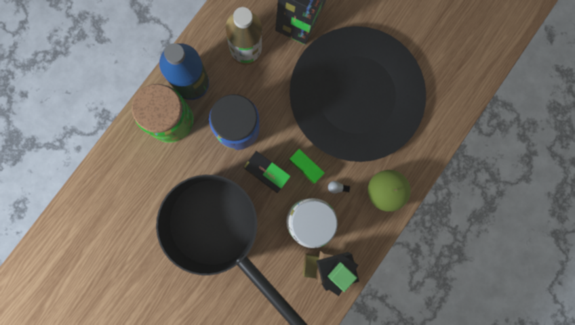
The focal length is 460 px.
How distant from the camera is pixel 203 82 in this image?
2.698ft

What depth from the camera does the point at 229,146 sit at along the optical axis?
82.8 centimetres

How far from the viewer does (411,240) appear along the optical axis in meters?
1.672

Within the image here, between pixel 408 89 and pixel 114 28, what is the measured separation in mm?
1219

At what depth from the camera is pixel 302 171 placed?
2.830 ft

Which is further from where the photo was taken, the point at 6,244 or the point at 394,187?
the point at 6,244

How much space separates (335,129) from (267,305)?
359 millimetres

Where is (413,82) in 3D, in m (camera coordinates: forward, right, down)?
(0.896, 0.249, -0.158)

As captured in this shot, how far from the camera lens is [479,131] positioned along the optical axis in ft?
5.650

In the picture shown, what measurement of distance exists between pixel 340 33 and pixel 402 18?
137 mm

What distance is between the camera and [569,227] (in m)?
1.712

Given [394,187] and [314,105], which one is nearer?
[394,187]

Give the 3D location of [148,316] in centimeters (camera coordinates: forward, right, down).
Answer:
(84.2, -25.8, 28.5)

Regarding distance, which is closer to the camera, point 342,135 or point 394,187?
point 394,187

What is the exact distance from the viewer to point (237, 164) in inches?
34.47

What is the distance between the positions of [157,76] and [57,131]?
0.945 meters

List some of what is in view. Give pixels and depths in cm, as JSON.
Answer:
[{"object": "bottle", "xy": [244, 36], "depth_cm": 76.4}, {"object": "pot", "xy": [214, 233], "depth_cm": 85.8}, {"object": "block", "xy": [342, 277], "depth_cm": 70.5}]

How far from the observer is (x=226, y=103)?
2.484 feet
